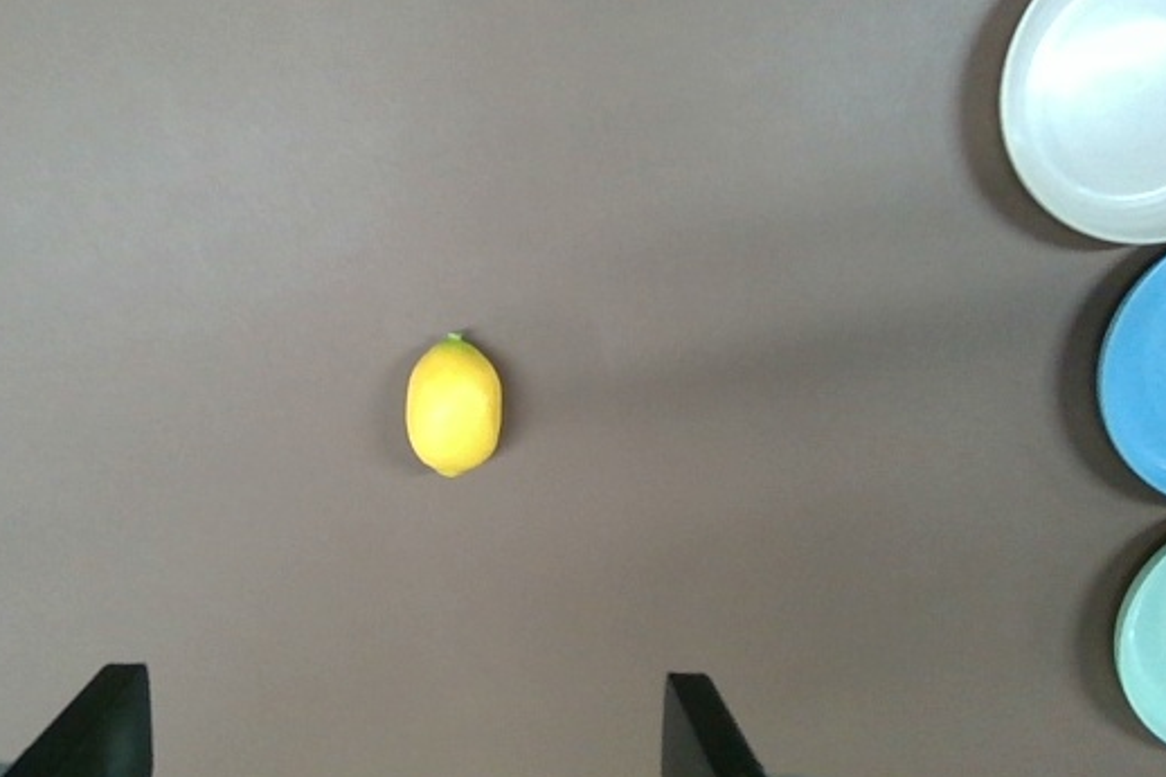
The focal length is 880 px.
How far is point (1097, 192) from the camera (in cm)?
55.8
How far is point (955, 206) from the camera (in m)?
0.570
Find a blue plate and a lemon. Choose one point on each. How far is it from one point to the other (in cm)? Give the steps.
Blue plate: at (1140, 352), depth ≈ 57.6 cm
Lemon: at (453, 388), depth ≈ 54.1 cm
Difference in the image plane ≈ 45.8 cm
Depth difference = 57.6 − 54.1 = 3.5 cm
Total distance = √(difference in the image plane² + depth difference²) = √(45.8² + 3.5²) = 45.9 cm
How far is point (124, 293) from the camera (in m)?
0.588
